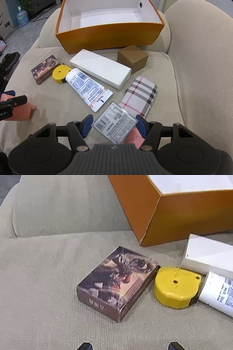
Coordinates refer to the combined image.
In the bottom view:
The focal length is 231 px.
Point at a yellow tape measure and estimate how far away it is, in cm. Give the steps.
Position in the image: (177, 287)
Edge pixels: (154, 282), (198, 294)
Apparent span = √((198 - 154)² + (294 - 282)²) = 46 px
Real span ≈ 4.9 cm
Distance = focal length · real span / apparent span = 231 · 4.9 / 46 = 24.6 cm
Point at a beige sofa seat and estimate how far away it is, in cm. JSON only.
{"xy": [32, 284], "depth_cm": 25.4}
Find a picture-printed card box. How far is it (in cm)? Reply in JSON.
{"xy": [118, 284], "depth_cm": 23.3}
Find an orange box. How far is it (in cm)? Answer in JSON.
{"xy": [218, 216], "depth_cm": 30.2}
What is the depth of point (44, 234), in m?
0.36
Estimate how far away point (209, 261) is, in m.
0.26
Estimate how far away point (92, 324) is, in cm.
22.4
